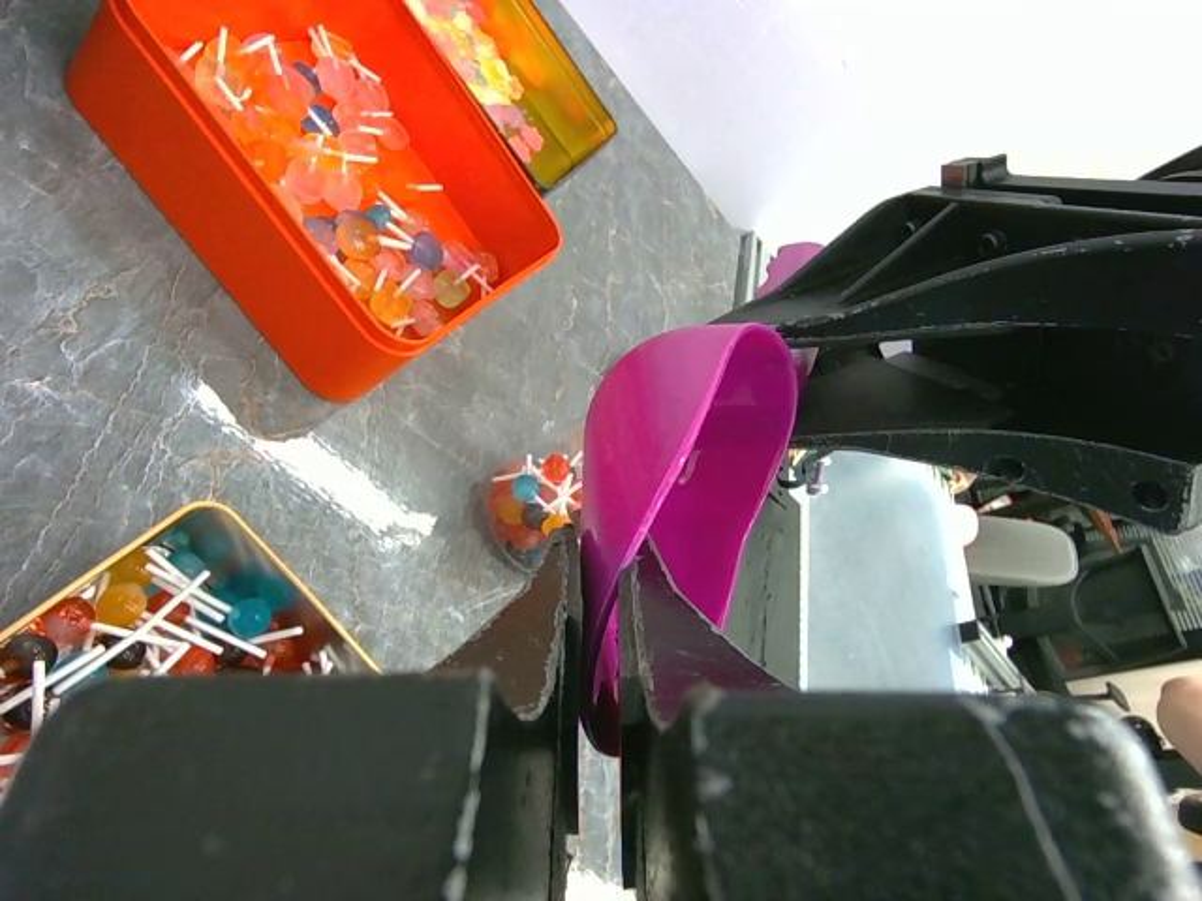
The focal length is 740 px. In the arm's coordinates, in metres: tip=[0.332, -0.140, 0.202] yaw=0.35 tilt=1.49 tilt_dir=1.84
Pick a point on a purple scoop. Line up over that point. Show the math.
Purple scoop: pixel (690, 417)
Where the gripper would land: (220, 711)
Error right in the picture ≈ -0.007 m (as if seen from straight overhead; perspective puts the point's pixel right of the landing spot)
Error up in the picture ≈ 0.014 m
Picture right, in the arm's axes = (cos(yaw), sin(yaw)) = (cos(0.35), sin(0.35)) = (0.939, 0.343)
Picture up, in the arm's axes = (-sin(yaw), cos(yaw)) = (-0.343, 0.939)
Move = error right * picture right + error up * picture up = -0.007 * (0.939, 0.343) + 0.014 * (-0.343, 0.939) = (-0.011, 0.011) m
Target = tip + move = (0.332, -0.140) + (-0.011, 0.011) = (0.321, -0.129) m
Length of the move = sqrt((-0.011)^2 + 0.011^2) = 0.016 m
Lined up before moving (within 0.02 m)? 0.016 < 0.02, so yes
